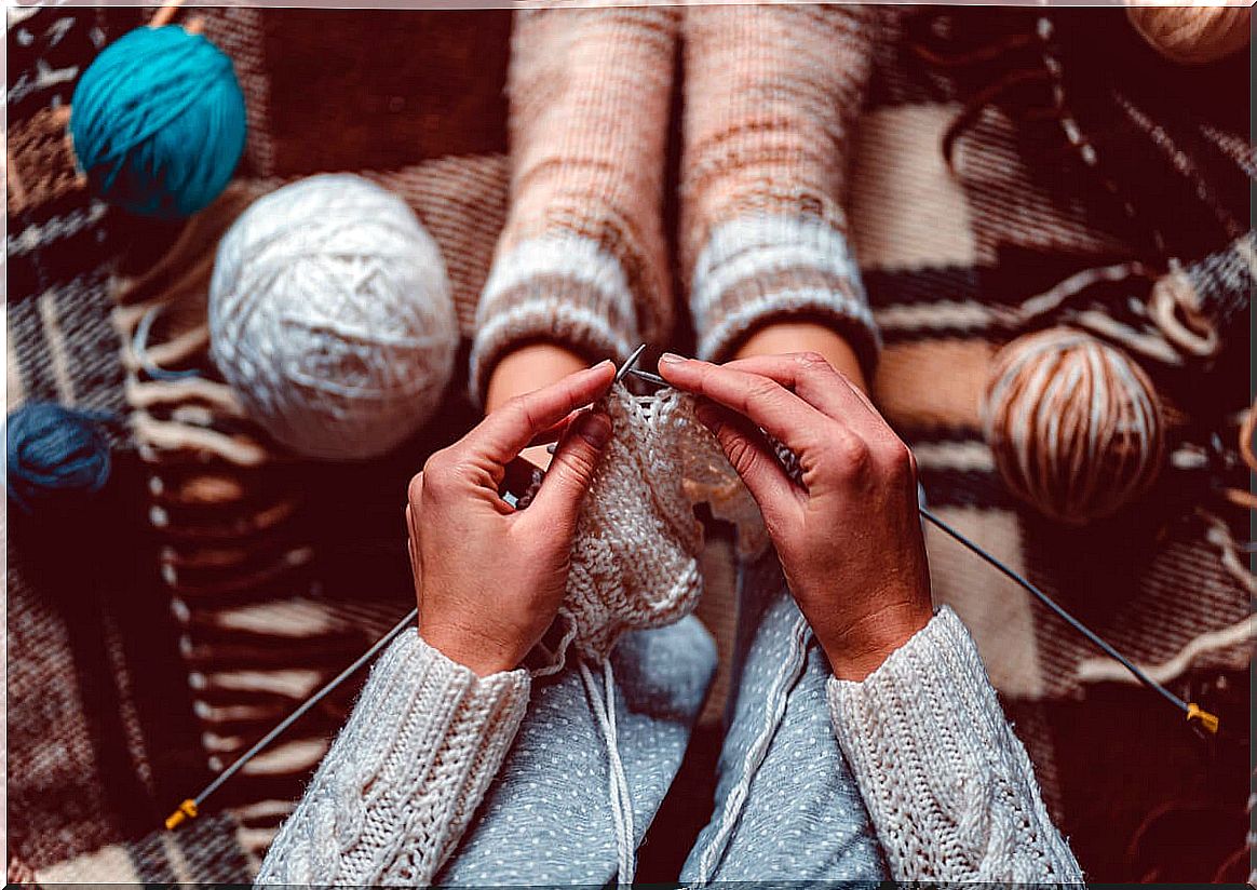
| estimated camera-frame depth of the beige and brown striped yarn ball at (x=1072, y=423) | 27.5 inches |
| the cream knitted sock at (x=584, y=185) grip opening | 3.3 inches |
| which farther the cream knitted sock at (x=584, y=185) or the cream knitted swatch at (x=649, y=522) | the cream knitted sock |
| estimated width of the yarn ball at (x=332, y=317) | 5.0 inches |
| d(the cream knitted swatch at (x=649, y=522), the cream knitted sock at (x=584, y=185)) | 8.7 inches |
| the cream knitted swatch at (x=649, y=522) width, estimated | 3.3 inches |
